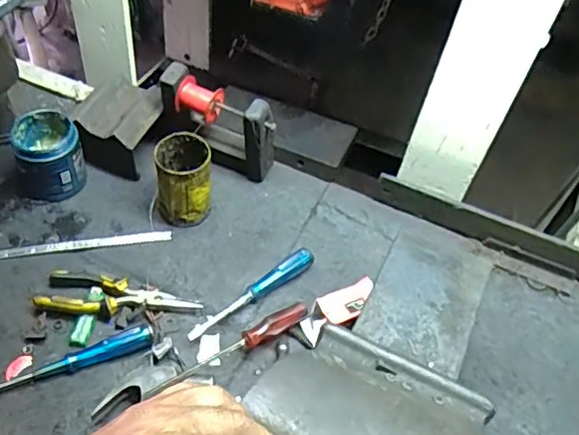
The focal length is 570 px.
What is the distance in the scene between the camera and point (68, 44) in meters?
2.231

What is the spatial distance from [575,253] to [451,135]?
0.748 ft

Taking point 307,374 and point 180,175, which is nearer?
point 307,374

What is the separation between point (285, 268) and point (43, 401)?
0.340 meters

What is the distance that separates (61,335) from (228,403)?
1.395ft

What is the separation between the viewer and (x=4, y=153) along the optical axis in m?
0.864

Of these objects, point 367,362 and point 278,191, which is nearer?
point 367,362

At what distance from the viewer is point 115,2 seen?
37.98 inches

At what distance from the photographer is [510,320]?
77.6 cm

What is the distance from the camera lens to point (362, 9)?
109.8 cm

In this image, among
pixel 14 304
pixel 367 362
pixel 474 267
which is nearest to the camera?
pixel 367 362

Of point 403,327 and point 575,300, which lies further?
point 575,300

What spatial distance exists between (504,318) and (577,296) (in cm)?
10.4

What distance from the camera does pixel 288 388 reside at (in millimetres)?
403

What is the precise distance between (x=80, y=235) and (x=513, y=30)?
2.039 feet

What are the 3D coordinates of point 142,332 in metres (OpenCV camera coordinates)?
(-0.179, 0.139, 0.669)

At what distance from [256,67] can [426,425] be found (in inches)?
50.86

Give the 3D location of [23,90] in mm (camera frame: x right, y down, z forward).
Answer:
(-450, -215, 906)

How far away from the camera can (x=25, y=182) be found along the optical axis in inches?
30.40

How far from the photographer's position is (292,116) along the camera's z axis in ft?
3.976

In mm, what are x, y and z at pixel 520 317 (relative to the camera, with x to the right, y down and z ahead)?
(292, 129, 780)

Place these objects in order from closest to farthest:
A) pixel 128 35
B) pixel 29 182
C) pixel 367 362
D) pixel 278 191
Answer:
1. pixel 367 362
2. pixel 29 182
3. pixel 278 191
4. pixel 128 35

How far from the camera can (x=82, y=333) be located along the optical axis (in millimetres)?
678
